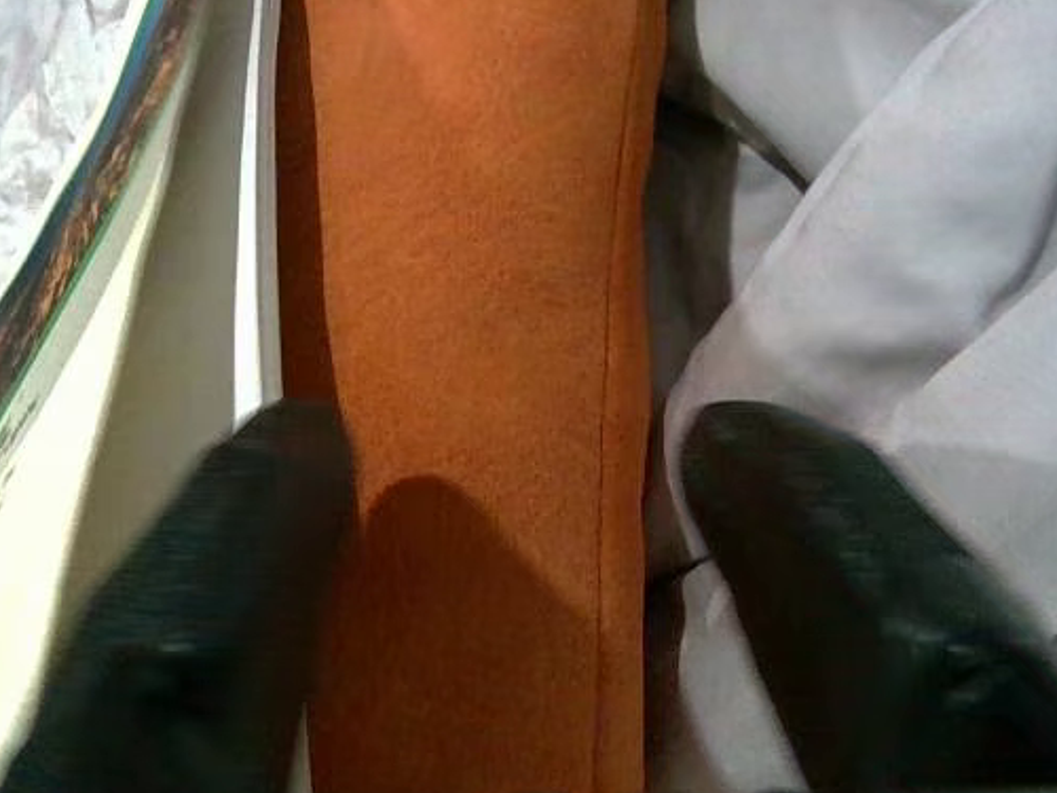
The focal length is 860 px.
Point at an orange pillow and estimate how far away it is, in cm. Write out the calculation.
Position in the image: (474, 22)
Opposite edges: (285, 331), (646, 344)
Size in pixels = sqrt((646 - 285)**2 + (344 - 331)**2) = 361 px
Actual size ~ 6.1 cm
Distance from the camera = focal length * actual size / size in pixels = 860 * 6.1 / 361 = 14.5 cm
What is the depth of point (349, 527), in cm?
10.8
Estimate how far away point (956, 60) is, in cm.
10.8
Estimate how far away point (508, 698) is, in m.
0.110
